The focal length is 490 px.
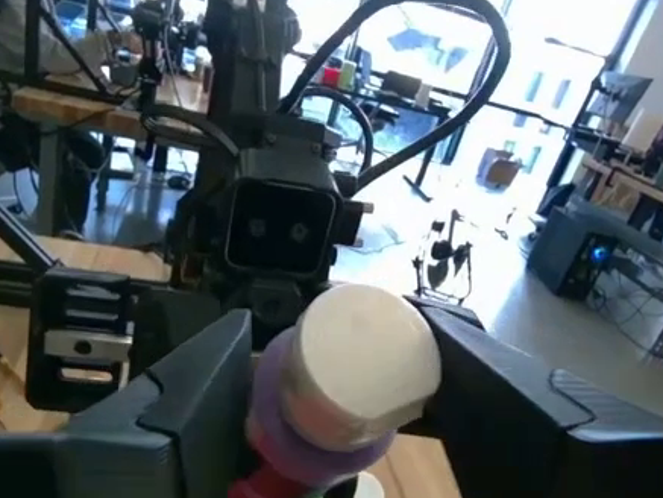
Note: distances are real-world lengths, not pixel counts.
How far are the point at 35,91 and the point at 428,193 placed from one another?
3686 mm

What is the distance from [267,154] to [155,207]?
2.609 metres

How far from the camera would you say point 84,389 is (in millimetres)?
196

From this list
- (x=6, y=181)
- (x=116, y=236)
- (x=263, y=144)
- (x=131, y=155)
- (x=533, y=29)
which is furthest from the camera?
(x=533, y=29)

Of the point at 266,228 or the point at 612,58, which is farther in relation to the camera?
the point at 612,58

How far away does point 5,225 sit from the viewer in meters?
0.529

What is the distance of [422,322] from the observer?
0.096 m

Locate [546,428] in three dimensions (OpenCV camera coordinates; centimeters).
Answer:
(2.7, 2.2, 6.3)

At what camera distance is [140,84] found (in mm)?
1551

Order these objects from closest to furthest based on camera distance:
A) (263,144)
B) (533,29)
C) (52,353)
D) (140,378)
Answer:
(140,378), (52,353), (263,144), (533,29)

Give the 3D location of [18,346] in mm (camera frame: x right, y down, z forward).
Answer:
(-345, 108, 519)

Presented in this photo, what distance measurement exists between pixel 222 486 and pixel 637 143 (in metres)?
4.285

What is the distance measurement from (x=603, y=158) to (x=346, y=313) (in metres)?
4.274

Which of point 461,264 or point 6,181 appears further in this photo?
point 461,264

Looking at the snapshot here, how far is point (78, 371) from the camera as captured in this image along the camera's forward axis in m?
0.196

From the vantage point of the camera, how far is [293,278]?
0.221 m

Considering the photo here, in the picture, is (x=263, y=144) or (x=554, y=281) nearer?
(x=263, y=144)

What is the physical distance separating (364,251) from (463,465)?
305.4 cm

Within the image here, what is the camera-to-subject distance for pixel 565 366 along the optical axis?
260.6 centimetres

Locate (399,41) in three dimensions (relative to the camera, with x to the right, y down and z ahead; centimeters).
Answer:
(57.7, -177.7, 428.1)

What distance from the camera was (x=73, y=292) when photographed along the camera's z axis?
18.5 cm

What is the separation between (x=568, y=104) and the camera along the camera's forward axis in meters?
4.470

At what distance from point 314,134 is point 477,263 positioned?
3490 mm
